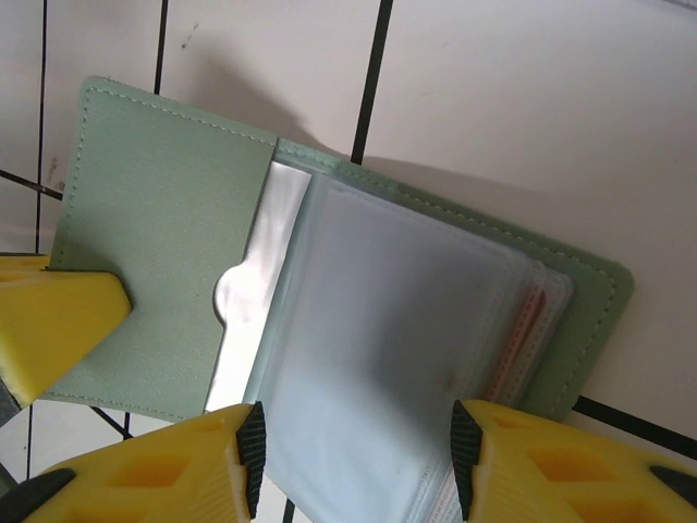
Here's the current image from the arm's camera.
Please give the three-axis offset from the jaws to the wallet at 368,302. (in cm) Answer: Right by 0.3 cm; up by 1.5 cm; forward by 2.7 cm.
